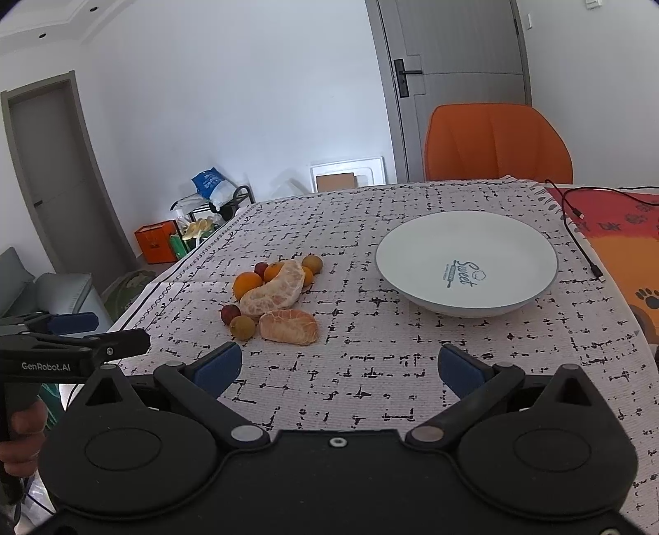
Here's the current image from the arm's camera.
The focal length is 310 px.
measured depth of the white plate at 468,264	35 cm
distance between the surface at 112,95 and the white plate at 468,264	285 cm
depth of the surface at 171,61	156 cm
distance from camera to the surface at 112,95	171 cm
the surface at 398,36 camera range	132 cm
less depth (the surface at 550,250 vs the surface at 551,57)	The surface at 550,250
